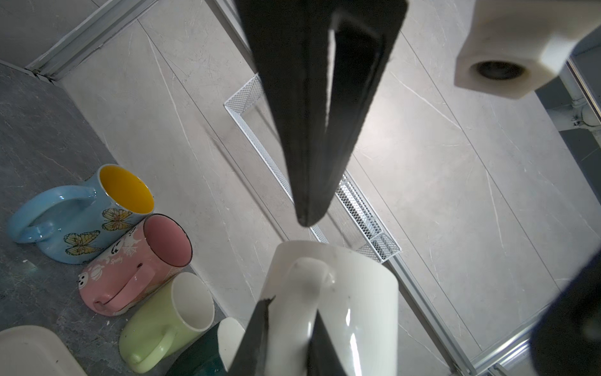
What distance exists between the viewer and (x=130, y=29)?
50.8 centimetres

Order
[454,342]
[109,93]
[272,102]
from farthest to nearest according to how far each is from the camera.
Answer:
[454,342] > [109,93] > [272,102]

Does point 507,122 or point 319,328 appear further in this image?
point 507,122

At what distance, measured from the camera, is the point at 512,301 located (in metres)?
0.604

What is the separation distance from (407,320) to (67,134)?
87.9 cm

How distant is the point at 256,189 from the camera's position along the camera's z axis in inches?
21.49

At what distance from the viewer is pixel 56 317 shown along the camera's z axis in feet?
0.762

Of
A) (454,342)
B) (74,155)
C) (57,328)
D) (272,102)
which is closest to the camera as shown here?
(272,102)

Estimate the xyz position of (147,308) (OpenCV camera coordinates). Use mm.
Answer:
(-198, 144, 266)

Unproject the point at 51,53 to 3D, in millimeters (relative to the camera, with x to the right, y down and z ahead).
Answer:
(-564, -284, 458)

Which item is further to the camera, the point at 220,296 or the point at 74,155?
the point at 220,296

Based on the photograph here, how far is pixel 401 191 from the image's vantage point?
1.863 feet

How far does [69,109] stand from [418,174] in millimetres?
824

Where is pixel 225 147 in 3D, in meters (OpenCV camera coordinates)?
(-0.193, -0.097, 0.537)

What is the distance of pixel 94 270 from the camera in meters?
0.262

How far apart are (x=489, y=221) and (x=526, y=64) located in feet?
2.166

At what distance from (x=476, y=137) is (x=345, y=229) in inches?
15.95

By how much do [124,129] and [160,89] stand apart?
129mm

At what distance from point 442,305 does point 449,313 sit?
0.029 metres

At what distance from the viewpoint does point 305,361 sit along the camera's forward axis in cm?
6.2

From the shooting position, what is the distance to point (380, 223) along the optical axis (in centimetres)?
45.3

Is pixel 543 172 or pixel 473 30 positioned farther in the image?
pixel 543 172

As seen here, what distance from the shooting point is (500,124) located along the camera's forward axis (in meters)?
0.583
